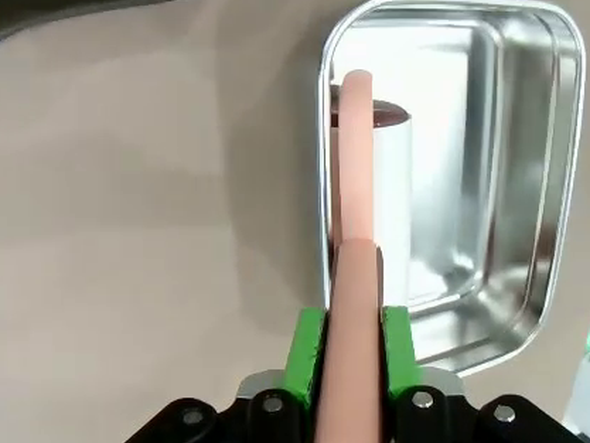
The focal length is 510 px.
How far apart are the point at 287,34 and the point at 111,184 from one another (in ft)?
0.34

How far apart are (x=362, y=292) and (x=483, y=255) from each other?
160 millimetres

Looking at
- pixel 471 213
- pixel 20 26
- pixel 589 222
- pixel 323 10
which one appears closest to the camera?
pixel 20 26

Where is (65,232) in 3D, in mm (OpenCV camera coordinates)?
(-106, 6, 221)

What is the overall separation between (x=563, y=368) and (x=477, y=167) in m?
0.22

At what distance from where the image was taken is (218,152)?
8.96 inches

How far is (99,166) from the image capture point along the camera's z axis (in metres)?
0.21

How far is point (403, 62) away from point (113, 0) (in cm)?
13.7

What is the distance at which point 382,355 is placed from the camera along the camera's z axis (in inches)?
5.26

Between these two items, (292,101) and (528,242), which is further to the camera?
(528,242)

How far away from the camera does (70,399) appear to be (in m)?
0.26

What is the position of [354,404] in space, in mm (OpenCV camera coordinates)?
(13, 43, 114)

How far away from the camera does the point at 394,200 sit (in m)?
0.21

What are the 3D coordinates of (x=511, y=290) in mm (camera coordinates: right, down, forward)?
(121, 40, 271)

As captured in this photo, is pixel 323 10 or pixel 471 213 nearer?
pixel 323 10

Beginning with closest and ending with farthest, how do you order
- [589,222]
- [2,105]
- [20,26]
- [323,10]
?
[20,26] < [2,105] < [323,10] < [589,222]

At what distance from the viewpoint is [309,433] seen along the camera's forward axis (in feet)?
0.36

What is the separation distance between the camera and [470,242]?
288 mm

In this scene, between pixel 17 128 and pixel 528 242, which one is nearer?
pixel 17 128

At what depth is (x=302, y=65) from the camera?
0.22 m

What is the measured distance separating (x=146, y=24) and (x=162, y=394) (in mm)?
191

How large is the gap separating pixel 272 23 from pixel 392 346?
148 mm

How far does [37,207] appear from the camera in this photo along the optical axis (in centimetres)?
21.3
